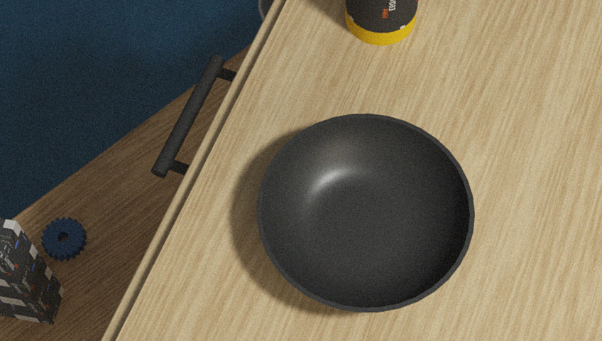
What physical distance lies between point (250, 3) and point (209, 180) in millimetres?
1388

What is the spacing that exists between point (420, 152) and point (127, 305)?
202 millimetres

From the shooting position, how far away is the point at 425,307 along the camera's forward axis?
580 millimetres

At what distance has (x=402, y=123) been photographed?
0.60 metres

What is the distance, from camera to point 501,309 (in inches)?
22.77

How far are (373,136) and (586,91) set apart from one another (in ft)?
0.49

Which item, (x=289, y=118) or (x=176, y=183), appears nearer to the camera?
(x=289, y=118)

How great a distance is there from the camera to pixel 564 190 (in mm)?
612

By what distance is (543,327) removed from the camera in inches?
22.55

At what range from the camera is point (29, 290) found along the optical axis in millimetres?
877

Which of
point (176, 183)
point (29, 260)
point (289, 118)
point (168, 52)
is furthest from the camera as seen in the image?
point (168, 52)

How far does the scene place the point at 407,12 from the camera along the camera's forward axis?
63.8 cm

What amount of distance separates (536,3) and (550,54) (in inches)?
1.67

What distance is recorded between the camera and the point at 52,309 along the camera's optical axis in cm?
94.6

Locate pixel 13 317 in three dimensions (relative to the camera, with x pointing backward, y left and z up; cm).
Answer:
(-96.1, 28.3, -14.5)

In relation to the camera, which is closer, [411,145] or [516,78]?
[411,145]

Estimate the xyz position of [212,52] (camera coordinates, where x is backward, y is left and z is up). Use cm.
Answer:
(-191.3, 17.3, 23.0)

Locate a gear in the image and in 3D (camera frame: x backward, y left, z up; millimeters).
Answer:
(61, 231), at (-990, 243, -62)
